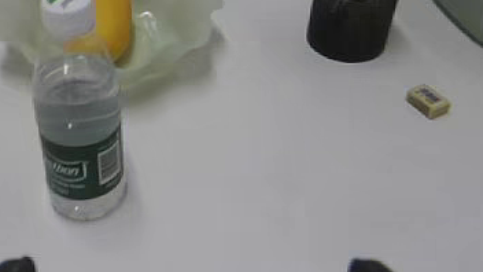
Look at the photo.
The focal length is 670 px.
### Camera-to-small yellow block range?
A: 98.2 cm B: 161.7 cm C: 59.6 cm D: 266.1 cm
C

